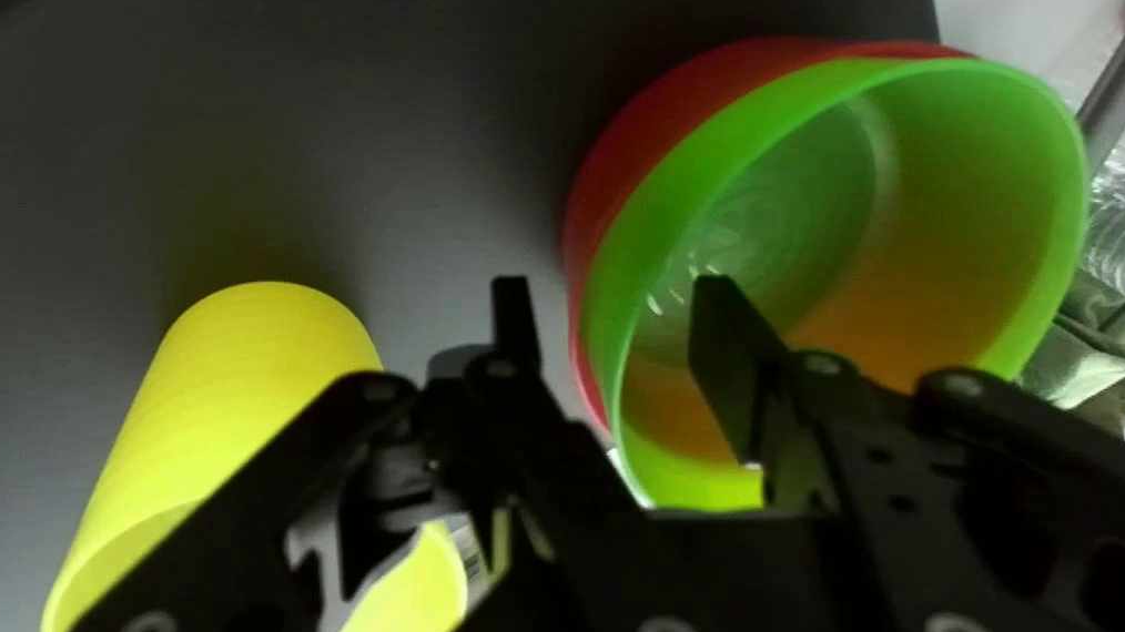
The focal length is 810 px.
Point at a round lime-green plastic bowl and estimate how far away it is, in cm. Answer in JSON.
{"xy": [873, 191], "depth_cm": 23.3}
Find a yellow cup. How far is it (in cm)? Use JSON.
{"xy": [266, 340], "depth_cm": 18.1}
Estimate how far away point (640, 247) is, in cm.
16.4
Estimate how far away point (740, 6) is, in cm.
20.3
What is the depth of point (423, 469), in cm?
11.7
